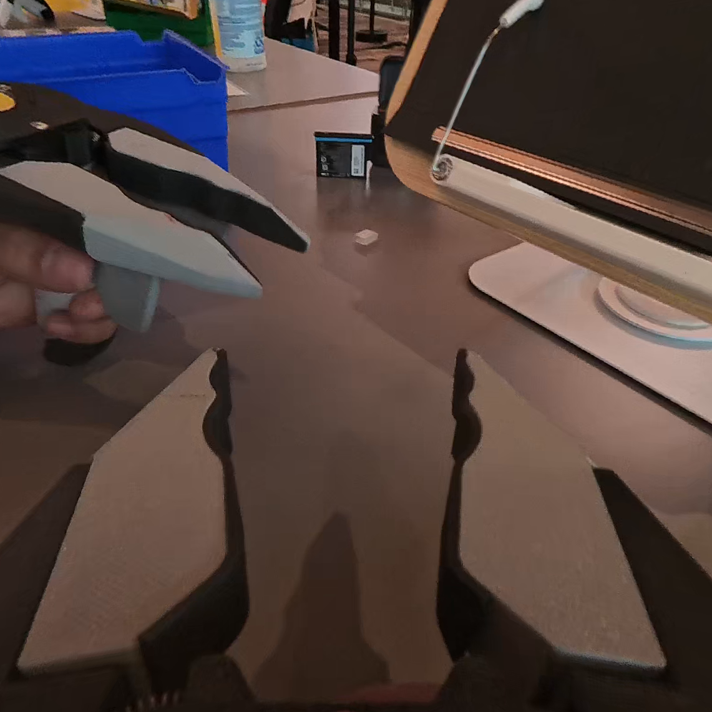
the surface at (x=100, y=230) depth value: 0.177m
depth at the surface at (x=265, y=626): 0.172m
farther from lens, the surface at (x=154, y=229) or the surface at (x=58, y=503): The surface at (x=154, y=229)
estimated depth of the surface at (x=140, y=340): 0.302m
